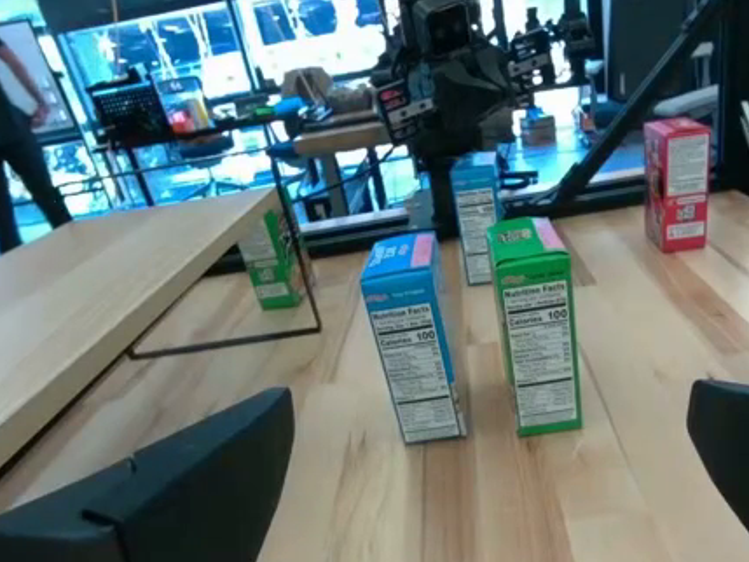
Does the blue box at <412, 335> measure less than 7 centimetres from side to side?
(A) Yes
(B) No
(A)
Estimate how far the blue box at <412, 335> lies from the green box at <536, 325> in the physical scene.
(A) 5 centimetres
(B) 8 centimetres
(B)
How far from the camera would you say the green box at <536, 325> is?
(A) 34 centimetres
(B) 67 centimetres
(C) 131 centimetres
(A)
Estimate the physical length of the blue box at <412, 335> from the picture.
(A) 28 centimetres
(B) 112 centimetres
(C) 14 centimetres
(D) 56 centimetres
(C)
